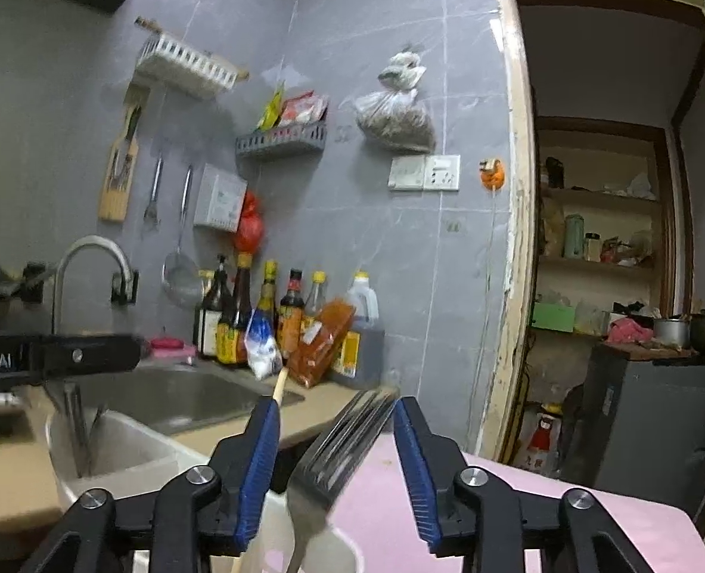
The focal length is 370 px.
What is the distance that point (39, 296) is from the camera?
524 millimetres

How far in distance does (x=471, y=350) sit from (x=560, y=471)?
1.130m

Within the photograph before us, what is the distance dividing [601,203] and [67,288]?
232.4 centimetres

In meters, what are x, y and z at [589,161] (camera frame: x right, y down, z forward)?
(1.386, -0.745, 1.728)

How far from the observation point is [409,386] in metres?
0.806

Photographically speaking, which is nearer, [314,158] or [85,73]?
[85,73]

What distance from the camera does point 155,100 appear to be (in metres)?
0.743

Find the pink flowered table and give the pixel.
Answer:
(674,559)

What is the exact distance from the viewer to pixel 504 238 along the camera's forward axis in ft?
2.401

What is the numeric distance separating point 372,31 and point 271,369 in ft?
3.296

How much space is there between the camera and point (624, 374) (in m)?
0.846

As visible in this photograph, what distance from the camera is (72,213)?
2.005 ft

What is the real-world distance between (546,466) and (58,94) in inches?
84.88

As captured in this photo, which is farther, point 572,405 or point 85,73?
point 572,405

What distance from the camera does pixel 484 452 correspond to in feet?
2.350

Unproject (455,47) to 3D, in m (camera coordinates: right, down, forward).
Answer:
(0.278, -0.633, 0.796)

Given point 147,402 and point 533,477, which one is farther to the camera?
point 147,402

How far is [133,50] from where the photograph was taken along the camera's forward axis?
0.653 meters

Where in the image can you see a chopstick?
(280, 386)
